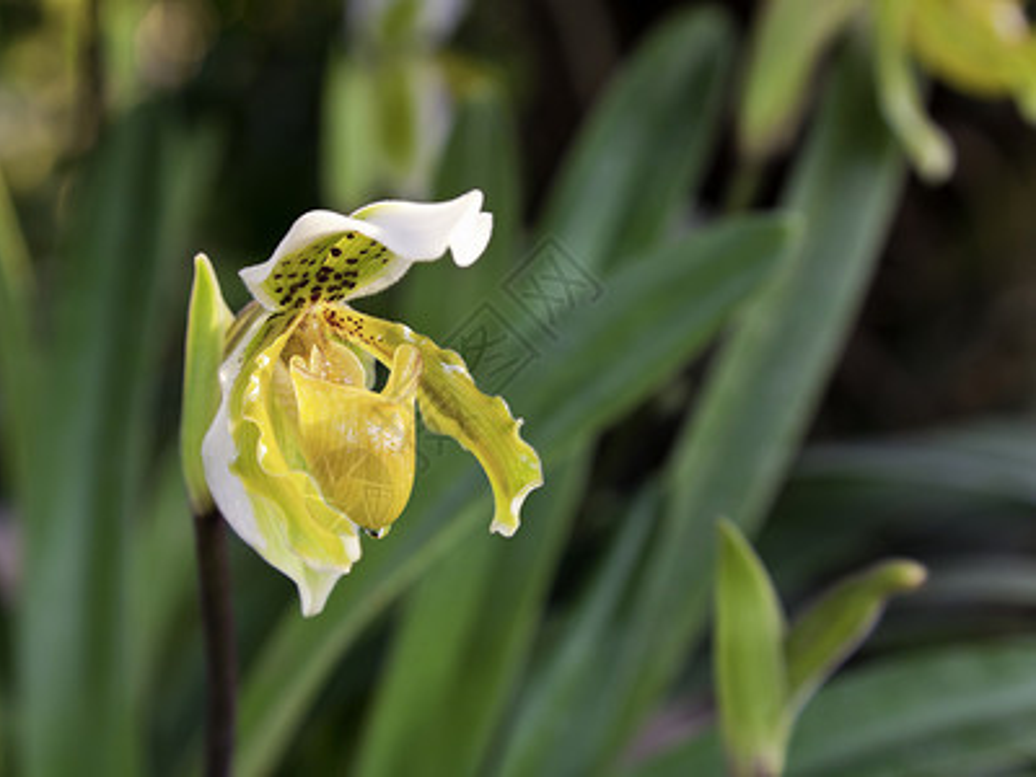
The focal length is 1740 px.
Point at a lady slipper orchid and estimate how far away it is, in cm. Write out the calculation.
Pixel: (327, 400)
Edges: (301, 607), (400, 203)
Size in the image = √((400 - 301)² + (607 - 203)²) = 416 px
True size ≈ 7.0 cm
Distance = focal length × true size / size in the image = 1740 × 7.0 / 416 = 29.3 cm
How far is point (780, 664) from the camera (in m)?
0.37
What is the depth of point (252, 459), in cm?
28.9
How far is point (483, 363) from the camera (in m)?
0.30
